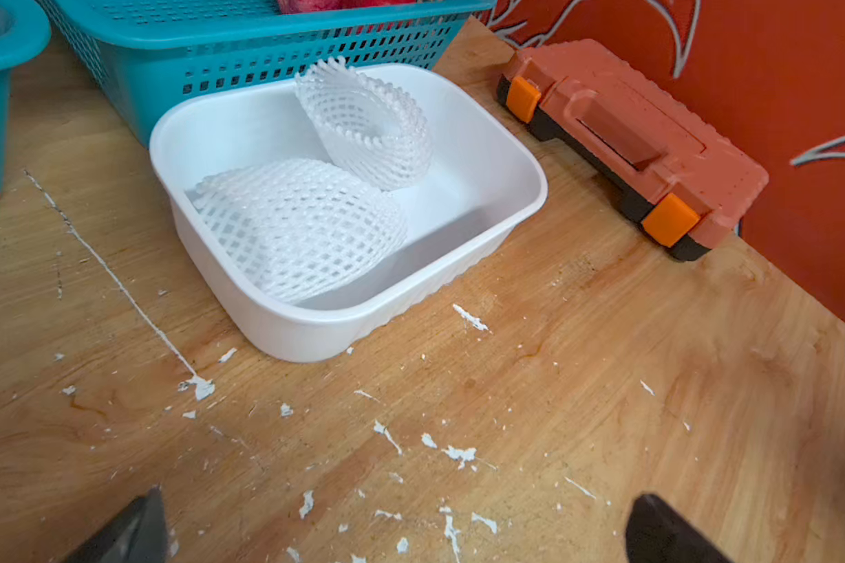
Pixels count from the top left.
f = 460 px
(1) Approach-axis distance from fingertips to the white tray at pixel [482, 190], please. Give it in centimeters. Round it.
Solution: ~31cm
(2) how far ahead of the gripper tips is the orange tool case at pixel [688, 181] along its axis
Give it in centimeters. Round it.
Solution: ~35cm
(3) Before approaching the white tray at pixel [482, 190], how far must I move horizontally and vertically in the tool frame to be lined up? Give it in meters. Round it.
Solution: right: 0.07m, then down: 0.04m
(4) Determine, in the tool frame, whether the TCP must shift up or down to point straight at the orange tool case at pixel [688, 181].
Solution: down
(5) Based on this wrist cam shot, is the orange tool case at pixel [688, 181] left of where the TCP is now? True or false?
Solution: false
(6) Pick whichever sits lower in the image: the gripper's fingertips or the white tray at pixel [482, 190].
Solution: the gripper's fingertips
